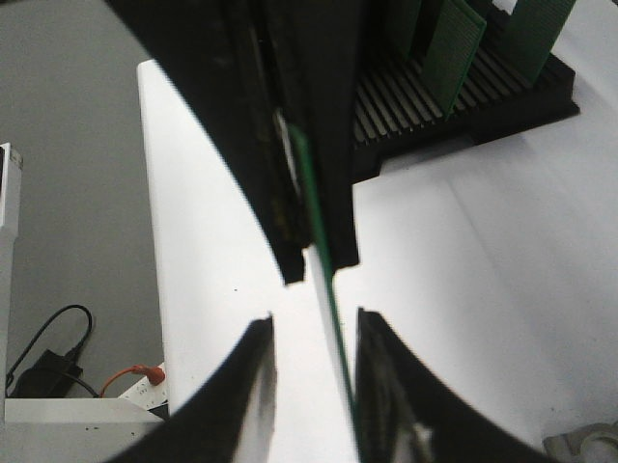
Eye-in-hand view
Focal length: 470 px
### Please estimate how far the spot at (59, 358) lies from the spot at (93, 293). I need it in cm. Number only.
18.2

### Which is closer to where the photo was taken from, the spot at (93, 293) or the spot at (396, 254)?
spot at (396, 254)

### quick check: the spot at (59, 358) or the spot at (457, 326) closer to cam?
spot at (457, 326)

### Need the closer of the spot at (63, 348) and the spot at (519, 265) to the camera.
spot at (519, 265)

